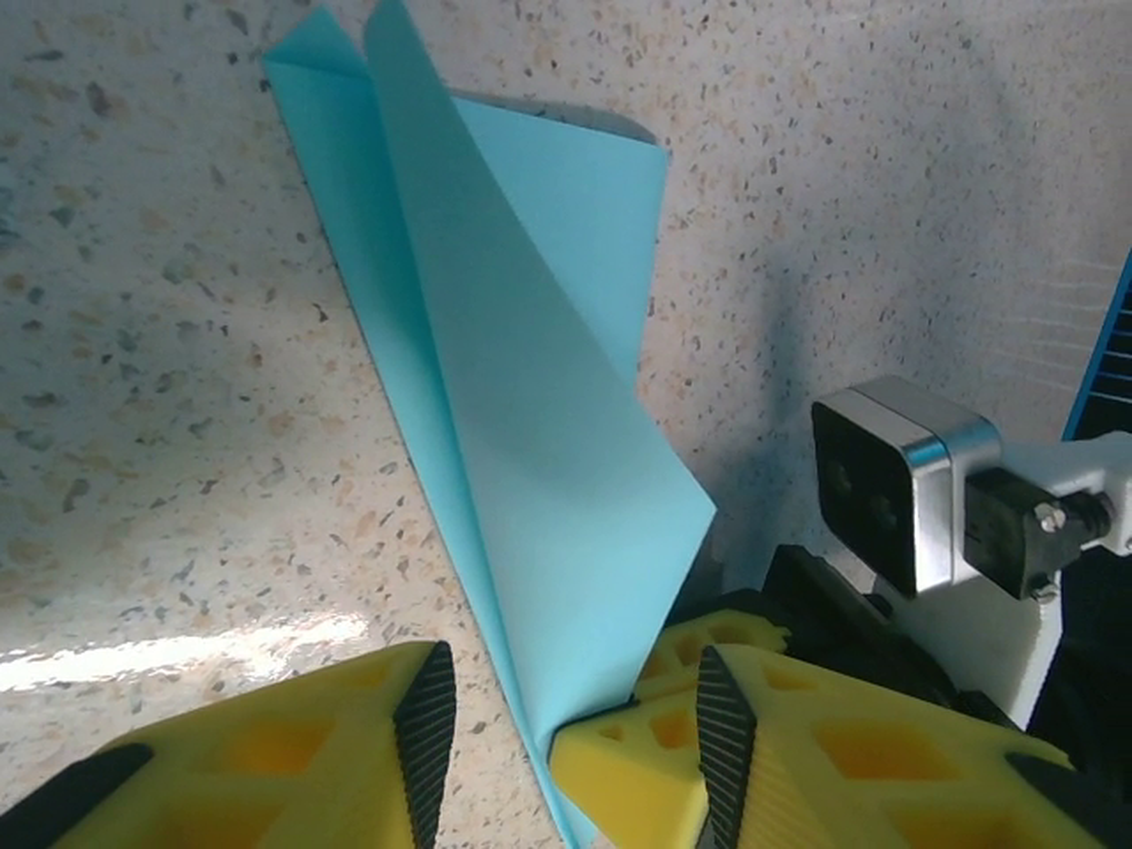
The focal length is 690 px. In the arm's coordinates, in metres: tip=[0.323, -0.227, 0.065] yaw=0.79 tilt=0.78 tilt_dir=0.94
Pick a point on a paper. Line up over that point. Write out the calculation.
Paper: pixel (492, 230)
Spot straight below the gripper: (375, 531)
Offset right in the picture: about 0.019 m
Offset up in the picture: about 0.054 m
Picture right, in the arm's axes = (cos(yaw), sin(yaw)) = (cos(0.79), sin(0.79)) = (0.704, 0.710)
Picture up, in the arm's axes = (-sin(yaw), cos(yaw)) = (-0.710, 0.704)
Move = offset right * picture right + offset up * picture up = 0.019 * (0.704, 0.710) + 0.054 * (-0.710, 0.704) = (-0.025, 0.052) m
Goal = tip + move = (0.323, -0.227) + (-0.025, 0.052) = (0.298, -0.175) m
Length of the move = sqrt((-0.025)^2 + 0.052^2) = 0.058 m
Already lined up (within 0.02 m)? 0.058 >= 0.02, so no
